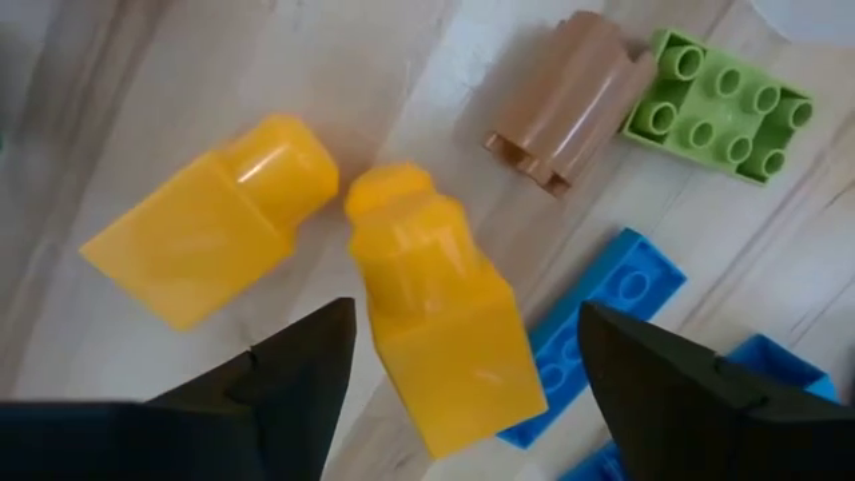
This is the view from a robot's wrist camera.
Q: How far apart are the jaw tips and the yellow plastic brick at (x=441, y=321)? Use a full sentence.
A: From the fingertips, the distance to the yellow plastic brick at (x=441, y=321) comes to 2.1 cm.
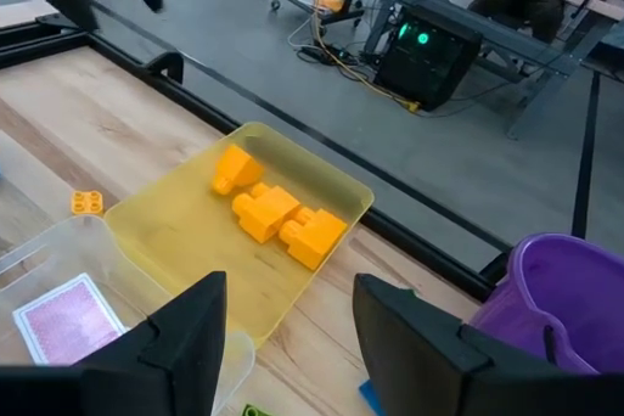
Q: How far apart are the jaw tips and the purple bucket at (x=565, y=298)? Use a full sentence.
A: From the fingertips, the distance to the purple bucket at (x=565, y=298) comes to 43.2 cm.
